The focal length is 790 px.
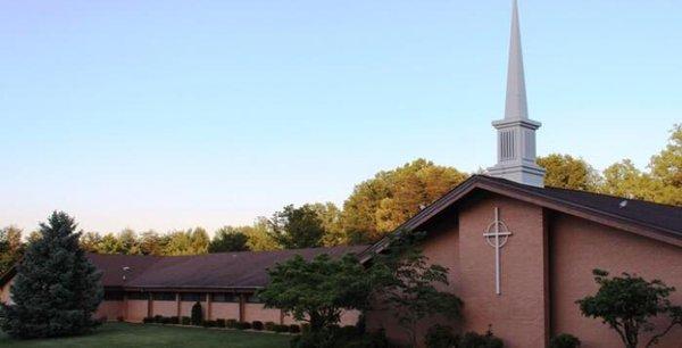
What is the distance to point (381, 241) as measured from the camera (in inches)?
950

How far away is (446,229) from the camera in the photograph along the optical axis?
2427 cm

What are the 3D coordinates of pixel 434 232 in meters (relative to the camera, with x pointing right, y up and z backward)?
(2.92, -1.82, -24.50)

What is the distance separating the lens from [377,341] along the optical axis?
937 inches

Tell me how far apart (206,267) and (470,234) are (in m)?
24.8

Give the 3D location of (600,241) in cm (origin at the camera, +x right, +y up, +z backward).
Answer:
(668, -174, -2025)

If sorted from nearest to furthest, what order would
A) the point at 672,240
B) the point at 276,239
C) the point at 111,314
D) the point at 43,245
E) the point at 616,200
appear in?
the point at 672,240, the point at 616,200, the point at 43,245, the point at 111,314, the point at 276,239

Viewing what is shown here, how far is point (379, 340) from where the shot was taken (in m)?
23.8

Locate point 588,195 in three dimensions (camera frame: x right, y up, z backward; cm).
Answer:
(769, -65, -2450)

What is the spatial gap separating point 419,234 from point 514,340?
158 inches

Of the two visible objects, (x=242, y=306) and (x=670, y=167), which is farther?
(x=670, y=167)

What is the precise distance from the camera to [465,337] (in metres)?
21.9

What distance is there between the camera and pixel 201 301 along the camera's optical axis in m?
41.3

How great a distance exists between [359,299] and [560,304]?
5.67 meters

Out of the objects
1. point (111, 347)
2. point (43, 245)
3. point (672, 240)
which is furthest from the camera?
point (43, 245)

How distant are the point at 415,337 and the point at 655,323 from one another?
7.34m

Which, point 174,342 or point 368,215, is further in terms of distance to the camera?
point 368,215

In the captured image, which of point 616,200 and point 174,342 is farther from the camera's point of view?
point 174,342

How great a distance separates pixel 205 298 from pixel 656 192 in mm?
30096

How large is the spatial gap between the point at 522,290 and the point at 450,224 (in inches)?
143

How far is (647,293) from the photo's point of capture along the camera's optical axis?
57.2 ft

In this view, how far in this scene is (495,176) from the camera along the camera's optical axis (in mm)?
23875

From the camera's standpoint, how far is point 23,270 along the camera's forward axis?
1454 inches
